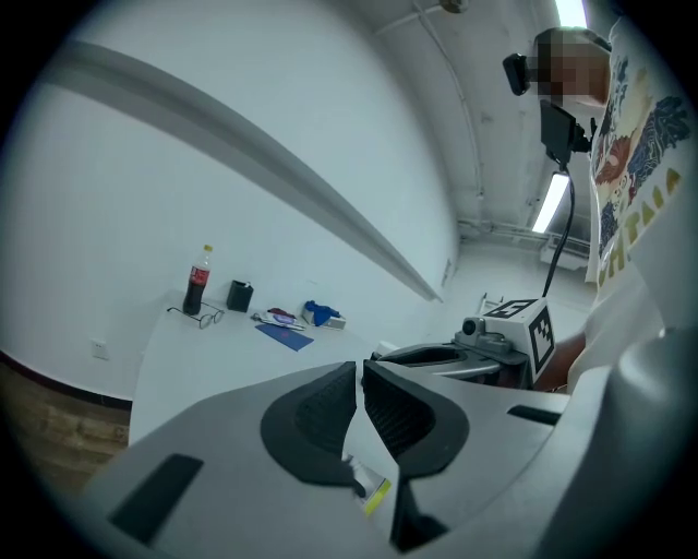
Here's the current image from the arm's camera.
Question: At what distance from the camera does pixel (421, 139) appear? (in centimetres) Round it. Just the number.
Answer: 138

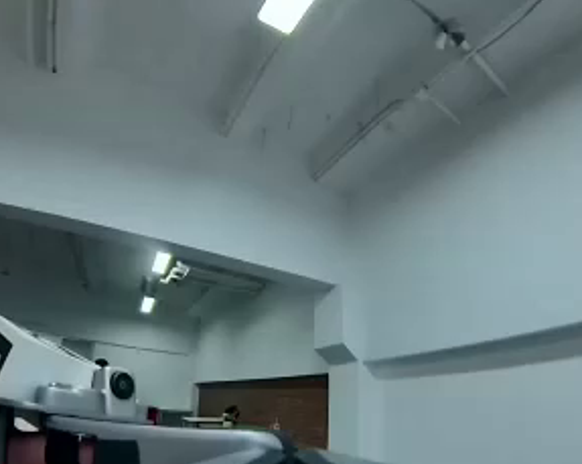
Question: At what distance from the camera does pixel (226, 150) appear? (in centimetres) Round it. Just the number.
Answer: 276

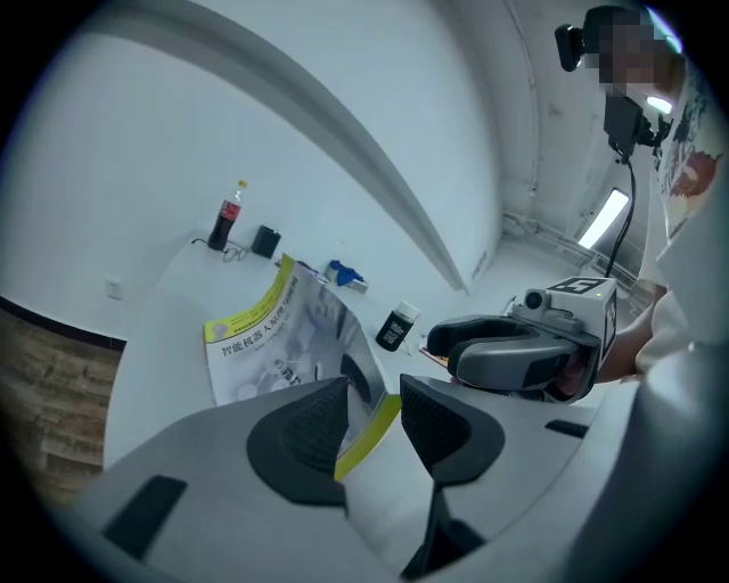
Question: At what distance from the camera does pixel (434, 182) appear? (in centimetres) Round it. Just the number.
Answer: 110

